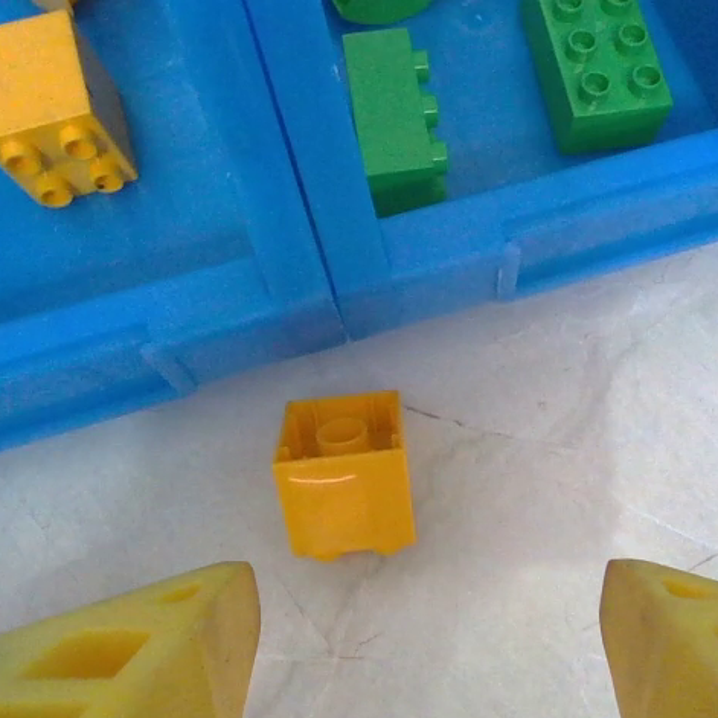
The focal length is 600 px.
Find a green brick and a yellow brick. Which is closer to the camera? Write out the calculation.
Green brick: at (595, 60), depth ≈ 18.6 cm
Yellow brick: at (342, 461), depth ≈ 14.0 cm
Comparison: 14.0 < 18.6
Closer to the camera: yellow brick
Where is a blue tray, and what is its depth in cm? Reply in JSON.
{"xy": [93, 308], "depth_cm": 12.3}
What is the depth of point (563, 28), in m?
0.190
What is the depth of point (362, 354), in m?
0.180
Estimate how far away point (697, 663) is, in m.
0.063
